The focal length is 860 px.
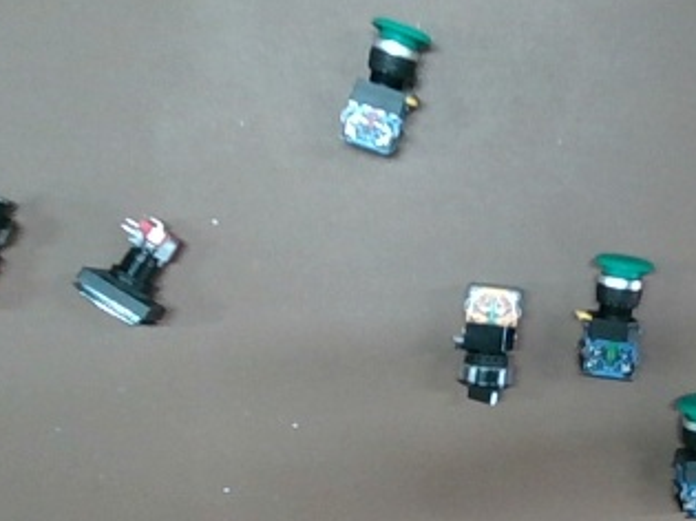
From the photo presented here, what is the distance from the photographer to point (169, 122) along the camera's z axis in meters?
0.58

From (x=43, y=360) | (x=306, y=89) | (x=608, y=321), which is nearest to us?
(x=608, y=321)

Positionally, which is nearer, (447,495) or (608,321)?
(608,321)

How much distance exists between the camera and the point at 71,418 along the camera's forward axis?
610mm

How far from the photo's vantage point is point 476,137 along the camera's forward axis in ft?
1.82

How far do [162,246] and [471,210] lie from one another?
0.659ft

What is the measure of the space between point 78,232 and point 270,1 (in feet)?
0.65

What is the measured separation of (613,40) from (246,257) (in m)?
0.27

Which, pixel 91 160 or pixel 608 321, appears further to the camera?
pixel 91 160

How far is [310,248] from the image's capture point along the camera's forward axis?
0.58 metres

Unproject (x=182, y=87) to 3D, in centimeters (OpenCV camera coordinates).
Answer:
(-10.3, -10.9, 58.1)

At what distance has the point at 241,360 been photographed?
589mm

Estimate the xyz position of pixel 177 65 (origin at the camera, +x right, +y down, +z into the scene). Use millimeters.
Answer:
(-106, -123, 581)

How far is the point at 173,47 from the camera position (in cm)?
58.0

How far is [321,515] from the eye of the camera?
0.59 meters

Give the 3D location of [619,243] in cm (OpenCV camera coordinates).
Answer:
(17.7, -1.1, 54.4)

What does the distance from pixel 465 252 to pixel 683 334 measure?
6.12 inches

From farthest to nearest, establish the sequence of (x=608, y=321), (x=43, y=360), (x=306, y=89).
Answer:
(x=43, y=360) → (x=306, y=89) → (x=608, y=321)

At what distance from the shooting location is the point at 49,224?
0.60m

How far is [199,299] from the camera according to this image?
0.59m

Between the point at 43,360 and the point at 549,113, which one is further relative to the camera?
the point at 43,360

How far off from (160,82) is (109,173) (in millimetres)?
68

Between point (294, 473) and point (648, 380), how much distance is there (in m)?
0.25
